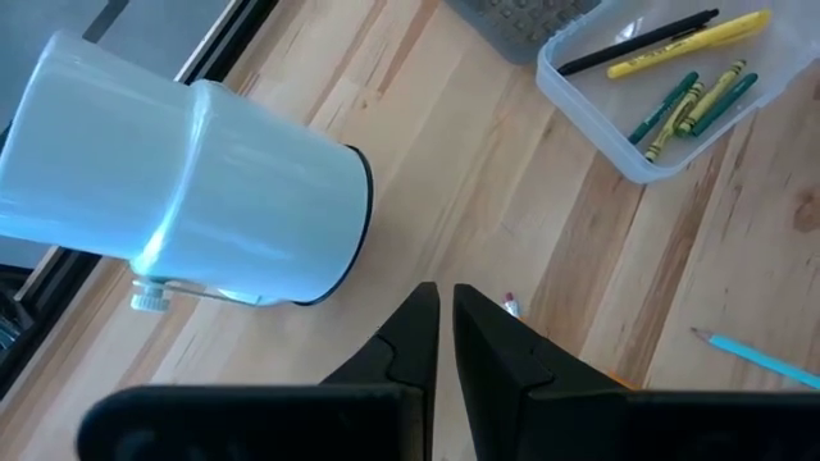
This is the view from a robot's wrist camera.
Which direction, left or right, do you sweep the yellow-green crayon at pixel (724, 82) to get it farther from the gripper, as the camera sees it?
=> right
Which vertical rule-of-thirds line is the yellow-green crayon nearer to: left or right?
=> right
